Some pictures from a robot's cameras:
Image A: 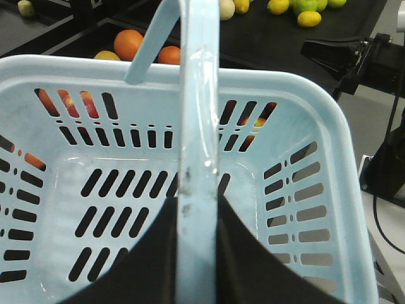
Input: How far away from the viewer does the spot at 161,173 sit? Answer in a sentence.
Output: It's 34.3 centimeters away.
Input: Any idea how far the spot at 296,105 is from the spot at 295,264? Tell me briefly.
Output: ~12.4 centimeters
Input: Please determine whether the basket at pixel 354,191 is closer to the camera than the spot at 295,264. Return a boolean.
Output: True
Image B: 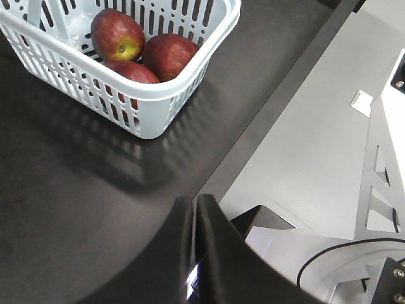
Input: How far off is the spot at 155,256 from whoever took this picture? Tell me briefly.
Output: Depth: 7.6 centimeters.
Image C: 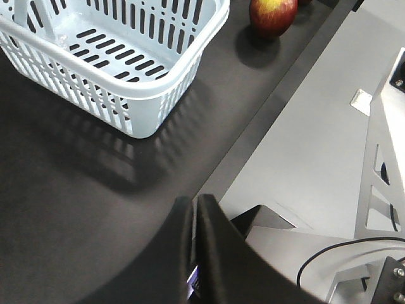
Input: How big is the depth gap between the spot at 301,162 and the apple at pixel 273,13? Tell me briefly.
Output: 78.3 centimeters farther.
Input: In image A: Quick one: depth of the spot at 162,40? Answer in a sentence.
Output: The depth is 17.6 centimeters.
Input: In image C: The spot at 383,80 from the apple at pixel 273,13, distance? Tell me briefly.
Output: roughly 18.3 centimeters
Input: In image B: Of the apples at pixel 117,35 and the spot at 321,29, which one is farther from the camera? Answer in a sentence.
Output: The spot at 321,29 lies farther out.
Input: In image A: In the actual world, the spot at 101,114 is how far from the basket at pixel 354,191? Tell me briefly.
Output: approx 20.4 centimeters
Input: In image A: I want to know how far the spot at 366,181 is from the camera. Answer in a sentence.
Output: It's about 55.0 centimeters away.
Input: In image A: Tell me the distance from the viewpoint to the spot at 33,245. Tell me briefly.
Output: 30.0 centimeters from the camera.
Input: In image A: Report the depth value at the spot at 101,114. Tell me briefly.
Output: About 27.2 centimeters.
